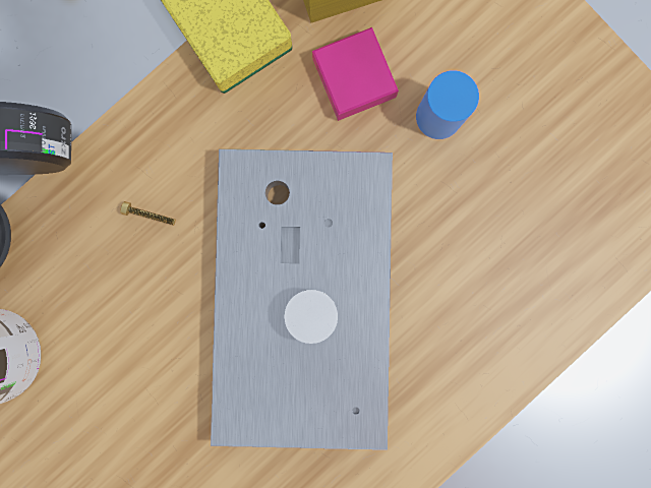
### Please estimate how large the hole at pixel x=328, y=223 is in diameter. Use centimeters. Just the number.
0.6

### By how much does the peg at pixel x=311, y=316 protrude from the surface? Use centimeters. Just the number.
2.5

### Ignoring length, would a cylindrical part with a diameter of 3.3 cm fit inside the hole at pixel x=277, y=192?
no

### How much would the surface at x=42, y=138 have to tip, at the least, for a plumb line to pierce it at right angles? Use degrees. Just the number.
54

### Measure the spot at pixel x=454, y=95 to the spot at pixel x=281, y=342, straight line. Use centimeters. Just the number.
19.9

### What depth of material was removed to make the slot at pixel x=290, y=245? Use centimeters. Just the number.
1.1

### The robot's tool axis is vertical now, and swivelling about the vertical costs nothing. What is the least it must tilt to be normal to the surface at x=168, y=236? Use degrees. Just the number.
0

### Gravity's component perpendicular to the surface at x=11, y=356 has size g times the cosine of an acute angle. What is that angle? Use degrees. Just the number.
90

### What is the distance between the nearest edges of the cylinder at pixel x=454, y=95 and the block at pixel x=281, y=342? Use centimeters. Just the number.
3.0

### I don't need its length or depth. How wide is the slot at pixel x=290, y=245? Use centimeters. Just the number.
1.3

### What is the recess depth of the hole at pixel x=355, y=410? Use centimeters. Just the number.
0.5

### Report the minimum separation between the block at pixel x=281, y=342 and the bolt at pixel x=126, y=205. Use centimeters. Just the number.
3.2

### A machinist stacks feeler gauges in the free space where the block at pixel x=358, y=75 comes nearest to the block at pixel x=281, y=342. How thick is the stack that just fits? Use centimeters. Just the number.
2.6

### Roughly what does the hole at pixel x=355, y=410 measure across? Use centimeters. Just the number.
0.5

